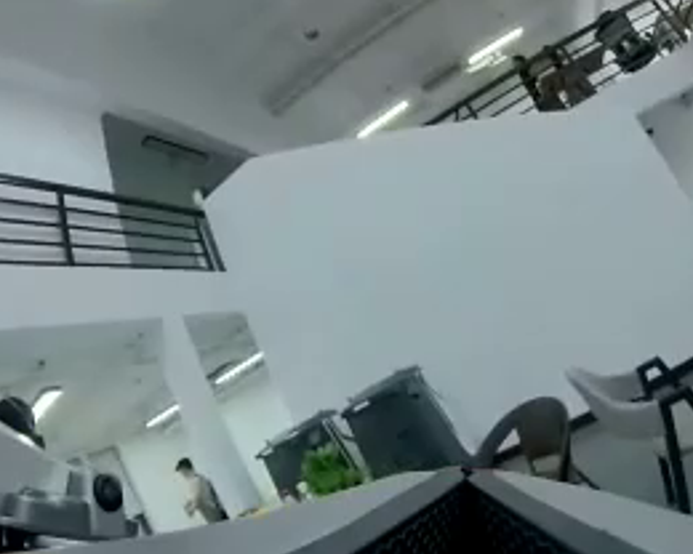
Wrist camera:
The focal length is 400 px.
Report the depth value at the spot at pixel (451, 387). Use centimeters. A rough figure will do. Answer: 306
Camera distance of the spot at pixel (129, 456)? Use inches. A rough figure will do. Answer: 277
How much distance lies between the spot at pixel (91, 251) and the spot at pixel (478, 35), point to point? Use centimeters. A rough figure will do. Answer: 685
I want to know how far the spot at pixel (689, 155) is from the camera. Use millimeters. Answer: 3825
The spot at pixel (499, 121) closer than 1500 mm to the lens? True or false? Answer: false
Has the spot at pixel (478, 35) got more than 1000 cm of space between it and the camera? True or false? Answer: false
